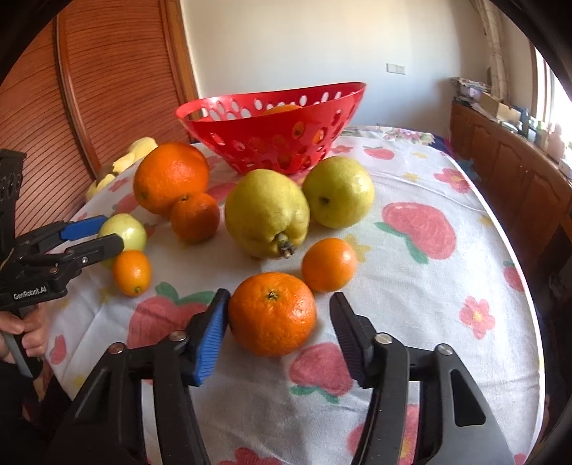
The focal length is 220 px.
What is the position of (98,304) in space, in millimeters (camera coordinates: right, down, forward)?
(-169, 63, 146)

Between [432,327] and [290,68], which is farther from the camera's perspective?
[290,68]

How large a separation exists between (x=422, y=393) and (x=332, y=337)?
67 millimetres

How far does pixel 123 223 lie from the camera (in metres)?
0.158

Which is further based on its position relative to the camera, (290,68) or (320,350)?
(290,68)

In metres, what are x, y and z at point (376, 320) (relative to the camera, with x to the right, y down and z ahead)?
(0.059, 0.051, 0.119)

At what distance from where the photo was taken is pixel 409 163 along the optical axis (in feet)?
0.858

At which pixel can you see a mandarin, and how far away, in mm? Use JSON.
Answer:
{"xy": [272, 313], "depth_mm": 95}

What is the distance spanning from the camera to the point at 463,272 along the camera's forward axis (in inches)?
5.03

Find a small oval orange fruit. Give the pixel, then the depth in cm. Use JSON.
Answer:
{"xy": [132, 271], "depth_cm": 13.7}

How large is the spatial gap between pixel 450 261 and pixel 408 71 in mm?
2106

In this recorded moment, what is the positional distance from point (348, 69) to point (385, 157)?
72.60 inches

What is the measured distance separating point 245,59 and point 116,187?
1988 mm

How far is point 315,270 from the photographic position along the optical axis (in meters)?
0.128

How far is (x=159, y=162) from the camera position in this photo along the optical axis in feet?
0.568

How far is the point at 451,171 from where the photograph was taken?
0.780 ft

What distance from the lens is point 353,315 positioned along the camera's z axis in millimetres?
89

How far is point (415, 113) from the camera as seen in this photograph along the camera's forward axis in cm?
153.5

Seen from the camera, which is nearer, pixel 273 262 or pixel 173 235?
pixel 273 262
